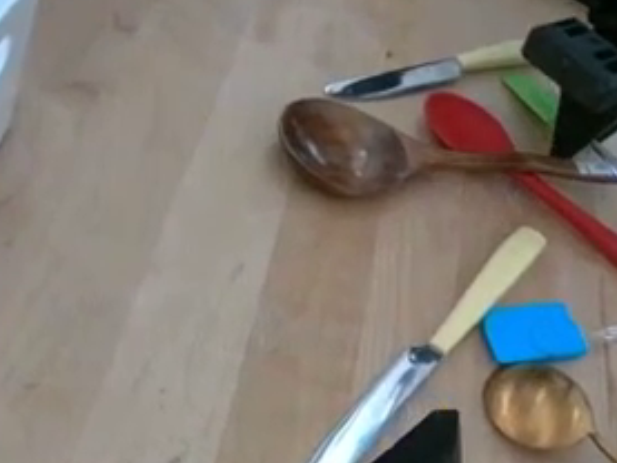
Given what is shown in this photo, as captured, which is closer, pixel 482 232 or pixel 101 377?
pixel 101 377

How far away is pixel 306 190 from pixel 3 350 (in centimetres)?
15.3

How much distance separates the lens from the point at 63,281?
11.90 inches

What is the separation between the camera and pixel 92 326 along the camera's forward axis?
0.29m

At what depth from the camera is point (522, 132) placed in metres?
0.46

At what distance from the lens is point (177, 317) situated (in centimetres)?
30.7

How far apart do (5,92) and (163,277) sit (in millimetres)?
88

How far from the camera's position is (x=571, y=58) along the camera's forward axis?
35.3cm

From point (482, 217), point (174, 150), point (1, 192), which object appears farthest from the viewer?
point (482, 217)

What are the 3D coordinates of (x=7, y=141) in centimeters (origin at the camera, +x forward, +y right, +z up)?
(33.4, -11.9, 3.5)

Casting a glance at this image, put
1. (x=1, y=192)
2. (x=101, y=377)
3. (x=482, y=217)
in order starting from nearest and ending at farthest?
(x=101, y=377), (x=1, y=192), (x=482, y=217)

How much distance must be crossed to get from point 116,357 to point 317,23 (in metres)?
0.25

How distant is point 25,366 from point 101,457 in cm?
4.3

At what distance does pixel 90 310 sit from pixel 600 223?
284mm

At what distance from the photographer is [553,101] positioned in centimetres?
48.0

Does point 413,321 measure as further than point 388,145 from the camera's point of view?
No

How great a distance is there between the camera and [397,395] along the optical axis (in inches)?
12.28

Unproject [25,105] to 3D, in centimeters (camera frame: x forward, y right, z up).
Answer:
(34.8, -11.7, 5.2)

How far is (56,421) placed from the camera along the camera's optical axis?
0.27 m

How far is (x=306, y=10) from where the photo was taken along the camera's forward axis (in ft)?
1.50

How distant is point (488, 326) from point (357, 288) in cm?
6.8

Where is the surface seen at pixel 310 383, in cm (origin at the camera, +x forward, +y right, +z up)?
(30.6, 0.2, -6.4)

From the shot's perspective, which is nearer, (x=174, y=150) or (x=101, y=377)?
(x=101, y=377)
